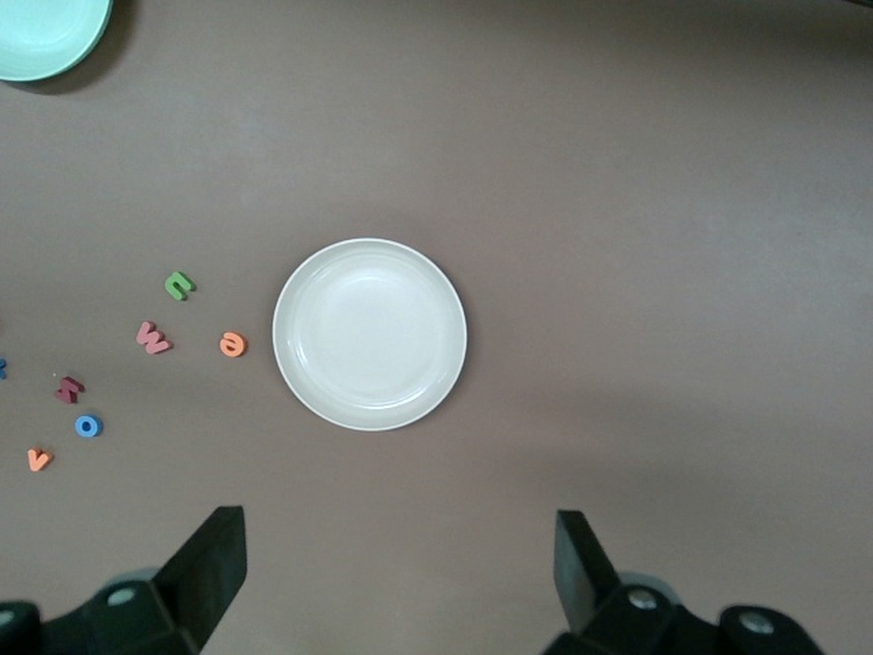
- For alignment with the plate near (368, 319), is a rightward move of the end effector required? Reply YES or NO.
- NO
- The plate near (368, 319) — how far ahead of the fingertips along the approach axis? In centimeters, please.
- 39.6 cm
